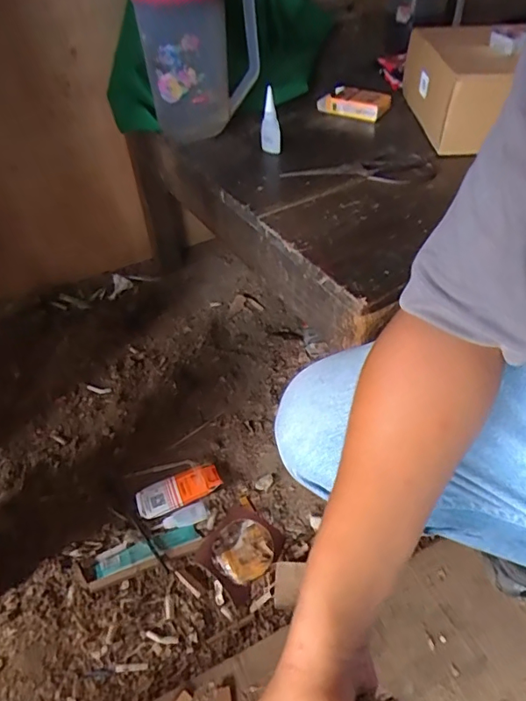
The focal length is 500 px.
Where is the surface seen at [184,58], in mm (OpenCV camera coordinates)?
(-116, -432, 738)

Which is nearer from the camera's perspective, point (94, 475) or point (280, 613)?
point (280, 613)

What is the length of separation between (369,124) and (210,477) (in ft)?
2.16

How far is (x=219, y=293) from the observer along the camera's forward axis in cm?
108.4

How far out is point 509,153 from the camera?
266mm

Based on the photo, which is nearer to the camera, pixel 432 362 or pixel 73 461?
pixel 432 362

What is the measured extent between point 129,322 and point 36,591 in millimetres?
526

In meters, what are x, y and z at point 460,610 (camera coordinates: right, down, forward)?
(0.235, 0.310, 0.595)

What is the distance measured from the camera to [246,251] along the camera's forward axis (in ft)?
2.31

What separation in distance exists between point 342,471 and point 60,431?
634 mm

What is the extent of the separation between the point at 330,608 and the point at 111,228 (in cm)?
115.6

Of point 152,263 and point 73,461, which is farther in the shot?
point 152,263

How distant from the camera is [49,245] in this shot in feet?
3.85

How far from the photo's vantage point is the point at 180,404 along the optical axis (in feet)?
2.85

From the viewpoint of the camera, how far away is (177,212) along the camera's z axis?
1069 mm

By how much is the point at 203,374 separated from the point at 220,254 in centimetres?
39.7

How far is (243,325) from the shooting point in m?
1.02

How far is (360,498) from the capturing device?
30.4cm

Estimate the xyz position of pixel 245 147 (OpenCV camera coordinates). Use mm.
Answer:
(-28, -320, 789)

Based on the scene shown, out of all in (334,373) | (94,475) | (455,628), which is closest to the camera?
(334,373)

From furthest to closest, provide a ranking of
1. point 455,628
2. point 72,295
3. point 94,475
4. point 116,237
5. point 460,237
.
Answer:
1. point 116,237
2. point 72,295
3. point 94,475
4. point 455,628
5. point 460,237

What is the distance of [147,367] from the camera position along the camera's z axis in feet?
3.07

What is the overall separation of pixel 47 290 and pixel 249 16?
2.043 ft
